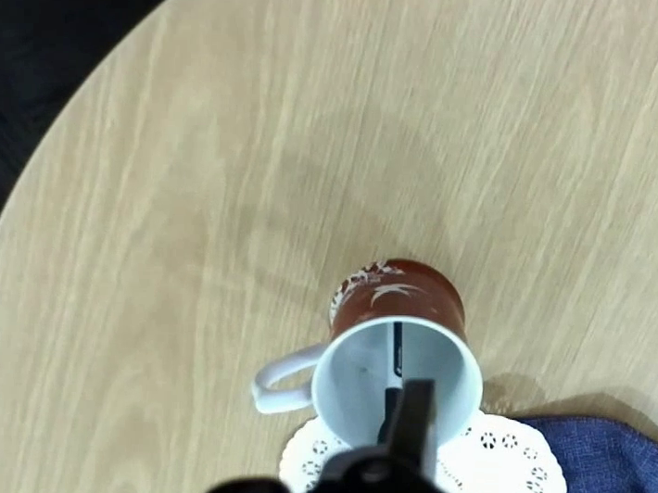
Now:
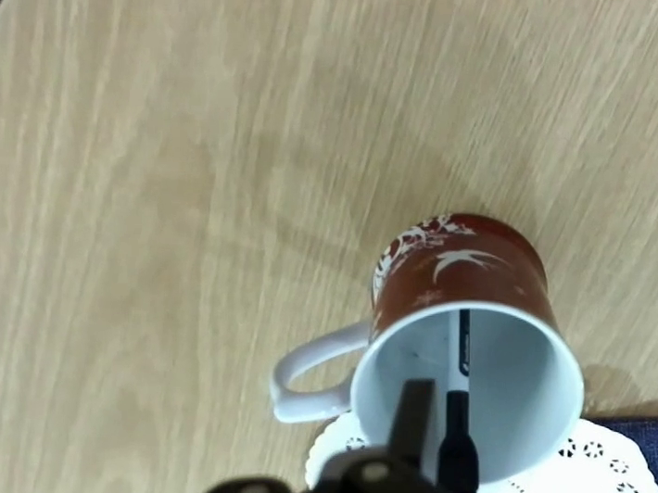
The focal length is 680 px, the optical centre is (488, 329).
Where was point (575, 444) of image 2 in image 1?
[495, 437]
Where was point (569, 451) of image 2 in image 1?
[491, 443]
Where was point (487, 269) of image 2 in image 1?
[410, 296]
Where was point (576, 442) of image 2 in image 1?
[496, 435]
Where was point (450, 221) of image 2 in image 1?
[386, 265]
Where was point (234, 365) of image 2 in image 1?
[222, 384]
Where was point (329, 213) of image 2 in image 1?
[294, 262]
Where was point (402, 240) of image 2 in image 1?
[350, 280]
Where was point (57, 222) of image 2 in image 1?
[88, 276]
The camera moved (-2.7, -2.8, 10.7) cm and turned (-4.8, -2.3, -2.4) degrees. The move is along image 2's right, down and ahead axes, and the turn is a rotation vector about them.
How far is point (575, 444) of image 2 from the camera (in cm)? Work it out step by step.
In image 1: (495, 437)
Lens distortion: small
Corrected for the turn = (495, 437) rotated by (4.8, 2.3, 2.4) degrees = (519, 380)
Parallax in y = 380 - 444 = -64 px
Pixels from centre = 380 - 329 = 51 px
Depth = (focal length * move down - pixels from centre * move ahead) / parallax = (680 * (-2.8) - 51 * 10.7) / (-64) = (-1904 - 545.7) / (-64) = -2449.7 / (-64) = 38.3 cm
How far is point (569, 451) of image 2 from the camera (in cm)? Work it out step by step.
In image 1: (491, 443)
Lens distortion: small
Corrected for the turn = (491, 443) rotated by (4.8, 2.3, 2.4) degrees = (515, 386)
Parallax in y = 386 - 451 = -65 px
Pixels from centre = 386 - 329 = 57 px
Depth = (focal length * move down - pixels from centre * move ahead) / parallax = (680 * (-2.8) - 57 * 10.7) / (-65) = (-1904 - 609.9) / (-65) = -2513.9 / (-65) = 38.7 cm
